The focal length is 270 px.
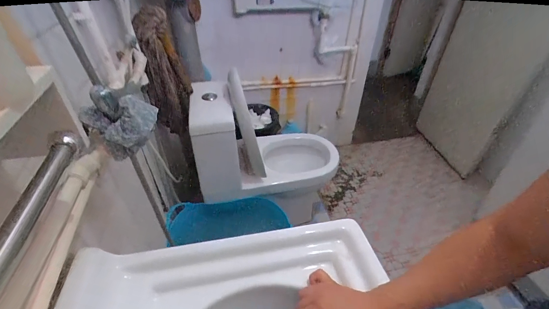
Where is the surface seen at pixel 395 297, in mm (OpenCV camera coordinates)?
(163, 192, 365)

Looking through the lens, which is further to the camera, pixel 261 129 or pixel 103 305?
pixel 261 129

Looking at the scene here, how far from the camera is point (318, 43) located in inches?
51.15

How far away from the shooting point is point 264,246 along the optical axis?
1.552 feet

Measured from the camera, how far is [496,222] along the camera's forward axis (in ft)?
1.126

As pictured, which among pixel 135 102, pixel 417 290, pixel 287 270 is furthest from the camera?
pixel 287 270

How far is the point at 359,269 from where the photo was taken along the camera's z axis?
452mm

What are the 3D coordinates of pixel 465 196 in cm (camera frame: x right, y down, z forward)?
(116.4, 25.4, 165.0)

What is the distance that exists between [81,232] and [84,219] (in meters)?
0.023

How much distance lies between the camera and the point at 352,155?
6.588ft

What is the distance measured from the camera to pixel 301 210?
158.6cm

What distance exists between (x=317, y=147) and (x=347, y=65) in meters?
0.575

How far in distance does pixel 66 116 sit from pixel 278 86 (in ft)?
4.642

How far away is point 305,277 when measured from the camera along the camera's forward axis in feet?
1.483

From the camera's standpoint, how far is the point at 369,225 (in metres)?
1.559

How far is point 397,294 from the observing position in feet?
1.201

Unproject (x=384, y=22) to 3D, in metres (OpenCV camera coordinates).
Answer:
(0.836, -1.003, 2.068)

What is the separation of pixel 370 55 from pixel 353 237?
161.8cm

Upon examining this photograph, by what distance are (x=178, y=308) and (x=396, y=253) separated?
3.973 ft

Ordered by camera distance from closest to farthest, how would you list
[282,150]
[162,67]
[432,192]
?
[162,67] < [282,150] < [432,192]

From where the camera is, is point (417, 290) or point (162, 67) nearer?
point (417, 290)

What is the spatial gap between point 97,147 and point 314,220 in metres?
1.367
